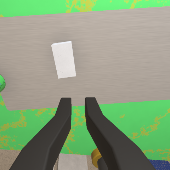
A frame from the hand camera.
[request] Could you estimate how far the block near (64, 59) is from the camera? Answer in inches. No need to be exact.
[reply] 8 in.
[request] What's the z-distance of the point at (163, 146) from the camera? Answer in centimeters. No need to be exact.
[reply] 40 cm.
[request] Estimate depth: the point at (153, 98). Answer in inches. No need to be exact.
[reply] 12 in.
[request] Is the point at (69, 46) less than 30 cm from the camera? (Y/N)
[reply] Y.
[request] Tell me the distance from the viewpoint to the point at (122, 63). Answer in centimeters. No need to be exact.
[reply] 25 cm.
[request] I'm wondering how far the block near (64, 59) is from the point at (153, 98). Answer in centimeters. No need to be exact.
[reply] 24 cm.
